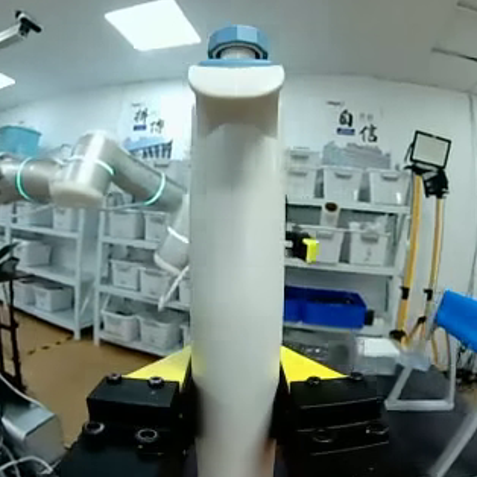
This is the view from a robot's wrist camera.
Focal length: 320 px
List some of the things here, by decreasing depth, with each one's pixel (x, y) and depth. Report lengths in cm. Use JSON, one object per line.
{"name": "white storage bin", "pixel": [23, 290], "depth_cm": 278.4}
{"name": "white storage bin", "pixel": [29, 252], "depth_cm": 276.8}
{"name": "white storage bin", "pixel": [49, 296], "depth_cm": 271.5}
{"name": "white storage bin", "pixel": [63, 219], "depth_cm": 257.5}
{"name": "white storage bin", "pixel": [126, 275], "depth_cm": 247.9}
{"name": "white storage bin", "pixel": [122, 224], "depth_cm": 246.6}
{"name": "white storage bin", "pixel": [155, 224], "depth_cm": 242.6}
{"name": "white storage bin", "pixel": [123, 327], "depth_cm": 238.2}
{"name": "white storage bin", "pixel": [161, 331], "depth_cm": 233.0}
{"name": "white storage bin", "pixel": [154, 283], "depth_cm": 229.5}
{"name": "white storage bin", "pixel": [295, 157], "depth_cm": 223.3}
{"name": "white storage bin", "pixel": [300, 181], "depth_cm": 222.7}
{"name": "white storage bin", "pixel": [341, 184], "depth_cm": 210.5}
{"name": "white storage bin", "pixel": [368, 248], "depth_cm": 199.7}
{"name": "white storage bin", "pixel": [330, 240], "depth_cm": 199.2}
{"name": "white storage bin", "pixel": [386, 187], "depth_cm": 198.5}

